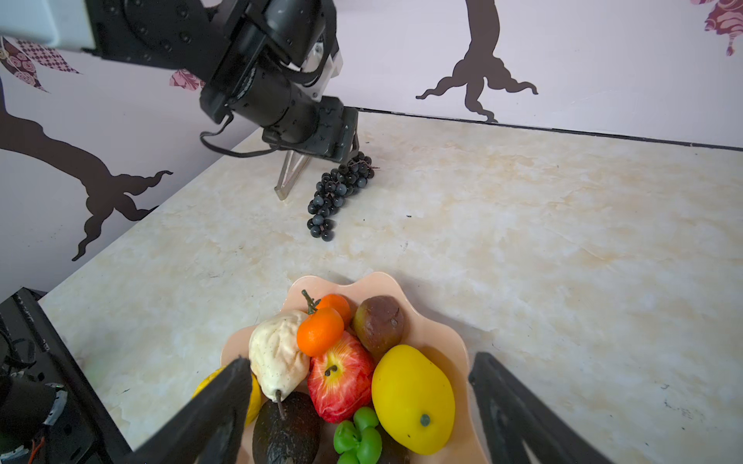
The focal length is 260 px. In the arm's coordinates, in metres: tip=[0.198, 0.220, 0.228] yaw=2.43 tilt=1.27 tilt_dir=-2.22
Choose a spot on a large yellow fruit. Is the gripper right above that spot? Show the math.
Large yellow fruit: at (412, 397)
Going straight down, the gripper lands at: (395, 434)
Gap right in the image ≈ 0.015 m
Gap up in the image ≈ 0.017 m
Image right, in the arm's axes = (cos(yaw), sin(yaw)) = (cos(2.43), sin(2.43)) = (-0.757, 0.653)
Image up, in the arm's axes = (-sin(yaw), cos(yaw)) = (-0.653, -0.757)
Move = gap right · image right + gap up · image up = 0.015 · (-0.757, 0.653) + 0.017 · (-0.653, -0.757) = (-0.022, -0.003) m
New position = tip + move = (0.198, 0.220) + (-0.022, -0.003) = (0.176, 0.217) m
Distance to move = √((-0.022)² + (-0.003)²) = 0.022 m
Lined up (within 0.02 m)? 0.022 ≥ 0.02, so no
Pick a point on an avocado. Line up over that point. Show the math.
Avocado: at (287, 431)
Going straight down, the gripper lands at: (395, 434)
Gap right in the image ≈ -0.084 m
Gap up in the image ≈ 0.005 m
Image right, in the arm's axes = (cos(yaw), sin(yaw)) = (cos(2.43), sin(2.43)) = (-0.757, 0.653)
Image up, in the arm's axes = (-sin(yaw), cos(yaw)) = (-0.653, -0.757)
Move = gap right · image right + gap up · image up = -0.084 · (-0.757, 0.653) + 0.005 · (-0.653, -0.757) = (0.060, -0.059) m
New position = tip + move = (0.198, 0.220) + (0.060, -0.059) = (0.258, 0.161) m
Distance to move = √(0.060² + (-0.059)²) = 0.084 m
Lined up to begin with (within 0.02 m)? 0.084 ≥ 0.02, so no
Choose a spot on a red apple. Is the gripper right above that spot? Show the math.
Red apple: at (341, 379)
Going straight down, the gripper lands at: (395, 434)
Gap right in the image ≈ -0.045 m
Gap up in the image ≈ 0.039 m
Image right, in the arm's axes = (cos(yaw), sin(yaw)) = (cos(2.43), sin(2.43)) = (-0.757, 0.653)
Image up, in the arm's axes = (-sin(yaw), cos(yaw)) = (-0.653, -0.757)
Move = gap right · image right + gap up · image up = -0.045 · (-0.757, 0.653) + 0.039 · (-0.653, -0.757) = (0.009, -0.059) m
New position = tip + move = (0.198, 0.220) + (0.009, -0.059) = (0.207, 0.161) m
Distance to move = √(0.009² + (-0.059)²) = 0.060 m
Lined up (within 0.02 m)? 0.060 ≥ 0.02, so no
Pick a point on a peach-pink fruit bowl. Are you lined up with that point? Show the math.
Peach-pink fruit bowl: at (374, 277)
Going straight down, the gripper lands at: (395, 434)
Gap right in the image ≈ -0.012 m
Gap up in the image ≈ 0.136 m
Image right, in the arm's axes = (cos(yaw), sin(yaw)) = (cos(2.43), sin(2.43)) = (-0.757, 0.653)
Image up, in the arm's axes = (-sin(yaw), cos(yaw)) = (-0.653, -0.757)
Move = gap right · image right + gap up · image up = -0.012 · (-0.757, 0.653) + 0.136 · (-0.653, -0.757) = (-0.080, -0.111) m
New position = tip + move = (0.198, 0.220) + (-0.080, -0.111) = (0.118, 0.109) m
Distance to move = √((-0.080)² + (-0.111)²) = 0.137 m
Lined up (within 0.02 m)? 0.137 ≥ 0.02, so no
